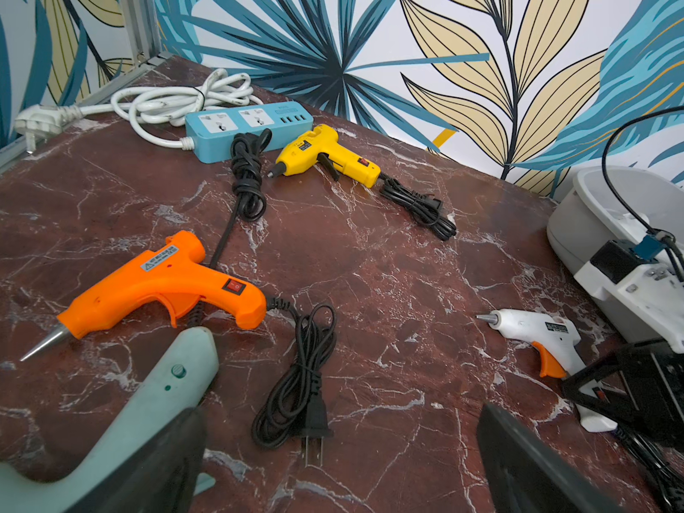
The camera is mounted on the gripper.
Input: After mirroring the image horizontally, which of the two has the larger x coordinate, the blue power strip or the white glue gun located at (551,334)?
Output: The blue power strip.
Input: If tape were laid horizontally from the left edge of the picture, which would it reach using less tape, the blue power strip or the white glue gun located at (551,334)?
Output: The blue power strip.
Input: Does the left side of the frame lie nearer to the orange glue gun located at (166,276) than the right side does?
Output: Yes.
Input: Pulled directly away from the camera, would the blue power strip lead the way ahead of the orange glue gun located at (166,276)?
Output: Yes.
Input: If depth keying removed only the more distant of the yellow glue gun located at (317,146) and the orange glue gun located at (166,276), would the orange glue gun located at (166,276) stay in the picture?
Output: Yes.
Input: Is the statement 'the orange glue gun located at (166,276) is to the right of the gripper, as the camera sees it' false or true?
Output: False.
